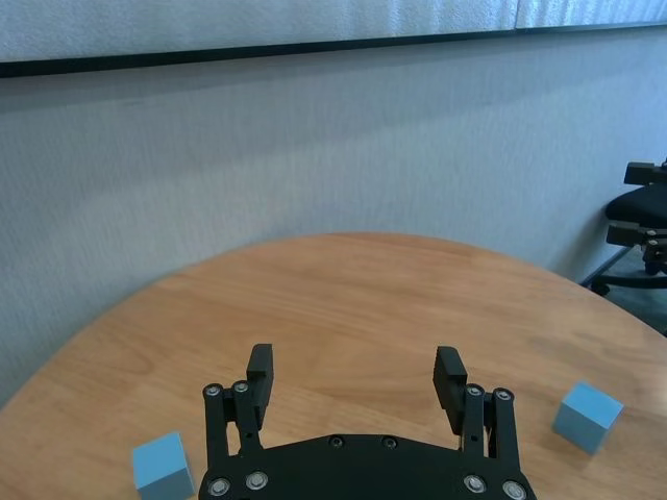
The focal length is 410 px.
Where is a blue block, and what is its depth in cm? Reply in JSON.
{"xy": [163, 465], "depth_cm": 25.5}
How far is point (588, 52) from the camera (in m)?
0.987
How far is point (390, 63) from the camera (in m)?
0.611
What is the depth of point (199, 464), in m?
0.288
